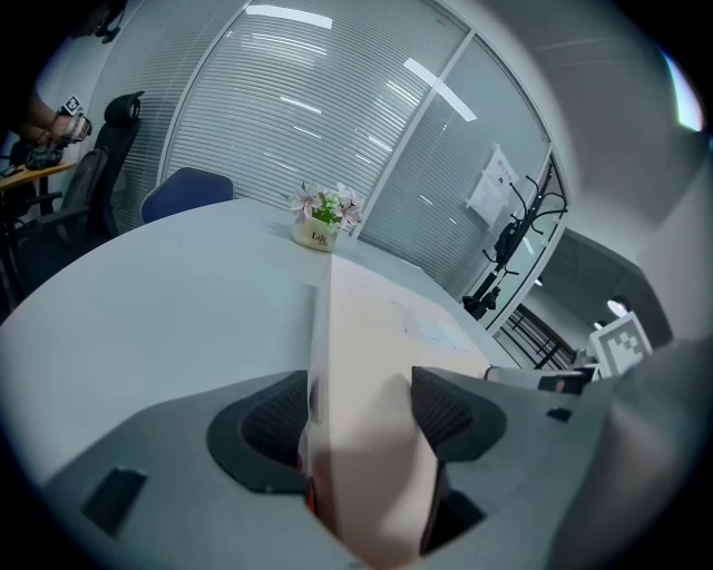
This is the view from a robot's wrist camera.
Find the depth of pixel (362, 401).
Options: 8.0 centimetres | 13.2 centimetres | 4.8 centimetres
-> 8.0 centimetres
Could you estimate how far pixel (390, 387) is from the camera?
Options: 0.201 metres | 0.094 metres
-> 0.094 metres
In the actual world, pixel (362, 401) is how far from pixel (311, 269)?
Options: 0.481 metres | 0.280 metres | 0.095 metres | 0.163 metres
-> 0.280 metres
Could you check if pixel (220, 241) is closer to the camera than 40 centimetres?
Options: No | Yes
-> Yes
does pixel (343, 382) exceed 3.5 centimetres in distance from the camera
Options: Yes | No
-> Yes
